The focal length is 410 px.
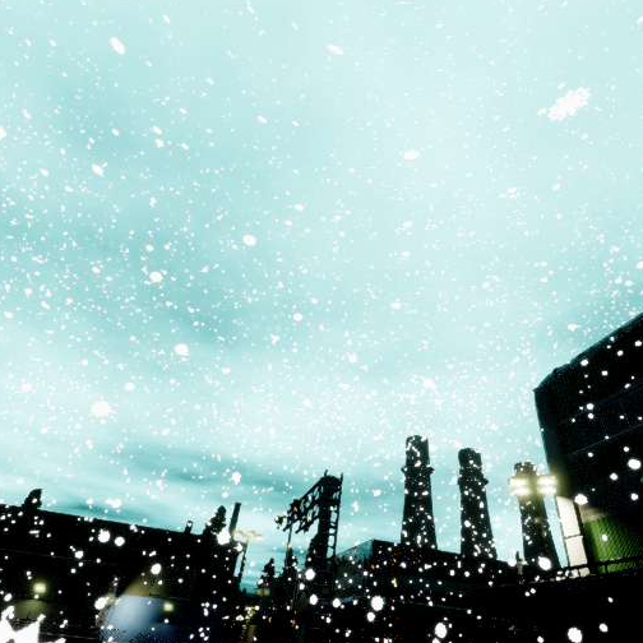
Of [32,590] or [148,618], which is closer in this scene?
[32,590]

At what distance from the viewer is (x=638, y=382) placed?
15.9 m

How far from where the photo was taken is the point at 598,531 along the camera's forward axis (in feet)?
51.5

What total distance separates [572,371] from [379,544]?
26.2m

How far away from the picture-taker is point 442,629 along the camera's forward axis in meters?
5.43

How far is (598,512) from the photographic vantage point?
16.0 metres

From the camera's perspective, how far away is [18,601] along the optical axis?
3120 centimetres

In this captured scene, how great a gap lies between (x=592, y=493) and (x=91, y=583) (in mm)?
35962

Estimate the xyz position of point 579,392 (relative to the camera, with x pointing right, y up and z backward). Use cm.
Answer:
(1202, -336, -1777)

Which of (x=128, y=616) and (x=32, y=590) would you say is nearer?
(x=32, y=590)

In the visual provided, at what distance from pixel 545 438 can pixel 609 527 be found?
503 centimetres

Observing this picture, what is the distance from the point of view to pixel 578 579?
34.9 feet

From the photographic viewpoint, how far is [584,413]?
59.3 ft

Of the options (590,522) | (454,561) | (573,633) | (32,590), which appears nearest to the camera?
(573,633)

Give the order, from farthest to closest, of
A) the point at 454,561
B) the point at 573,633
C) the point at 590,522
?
1. the point at 454,561
2. the point at 590,522
3. the point at 573,633

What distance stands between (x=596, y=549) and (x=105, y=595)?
34.5m

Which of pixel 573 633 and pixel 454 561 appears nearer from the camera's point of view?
pixel 573 633

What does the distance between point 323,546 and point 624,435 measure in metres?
13.4

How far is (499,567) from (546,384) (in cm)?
2820

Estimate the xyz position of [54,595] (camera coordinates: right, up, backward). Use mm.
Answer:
(-19729, -20688, -31769)

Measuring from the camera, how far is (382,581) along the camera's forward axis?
116 feet

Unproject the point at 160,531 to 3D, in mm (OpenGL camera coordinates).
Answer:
(-15910, -21403, -42041)

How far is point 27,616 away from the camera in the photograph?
30800 millimetres
